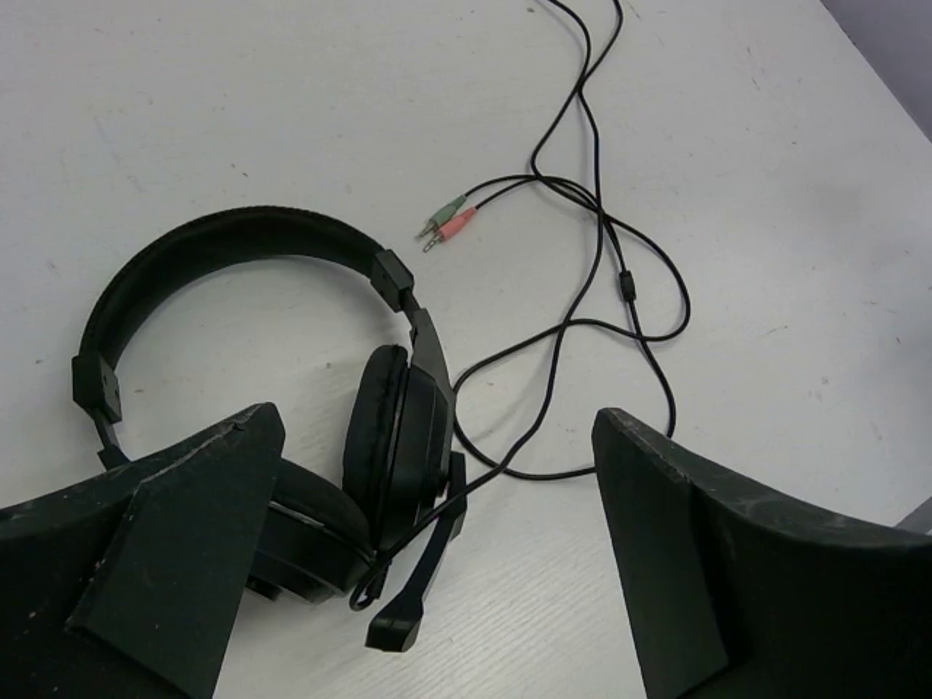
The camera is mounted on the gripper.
straight-line distance the headphones at <325, 532> to the earcup at <383, 374> (mm) ... 75
the earcup at <383, 374> end-to-end length (mm) ... 74
